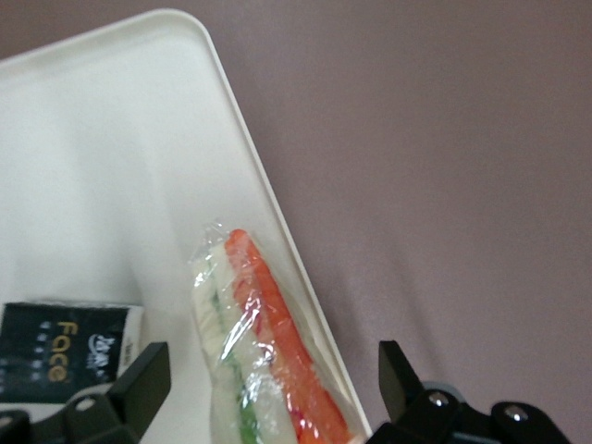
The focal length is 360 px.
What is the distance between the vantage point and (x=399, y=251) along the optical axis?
243mm

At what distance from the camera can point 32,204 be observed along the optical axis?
0.24 metres

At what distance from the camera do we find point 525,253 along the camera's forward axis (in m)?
0.24

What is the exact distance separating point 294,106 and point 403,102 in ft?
0.26

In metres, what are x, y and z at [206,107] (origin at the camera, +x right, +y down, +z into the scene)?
(-0.067, -0.083, 0.257)

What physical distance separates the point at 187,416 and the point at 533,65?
0.35m

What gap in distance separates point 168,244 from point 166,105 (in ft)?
0.33

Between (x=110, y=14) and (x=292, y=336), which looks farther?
(x=110, y=14)

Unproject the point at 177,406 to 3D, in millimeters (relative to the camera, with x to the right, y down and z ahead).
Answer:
(-77, 115, 221)

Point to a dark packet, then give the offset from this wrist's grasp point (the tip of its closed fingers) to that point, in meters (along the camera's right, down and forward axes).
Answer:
(65,351), offset (-0.123, 0.020, 0.044)

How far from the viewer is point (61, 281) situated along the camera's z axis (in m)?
0.23

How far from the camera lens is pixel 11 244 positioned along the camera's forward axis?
23.6 cm

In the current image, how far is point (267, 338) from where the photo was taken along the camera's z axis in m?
0.20

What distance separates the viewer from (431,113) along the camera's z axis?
0.26 m

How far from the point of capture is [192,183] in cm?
24.7

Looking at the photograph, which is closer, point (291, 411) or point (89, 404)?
point (89, 404)

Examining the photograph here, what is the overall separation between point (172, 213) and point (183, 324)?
0.07 meters

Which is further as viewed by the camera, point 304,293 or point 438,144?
point 438,144

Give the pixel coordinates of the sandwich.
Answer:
(264,356)
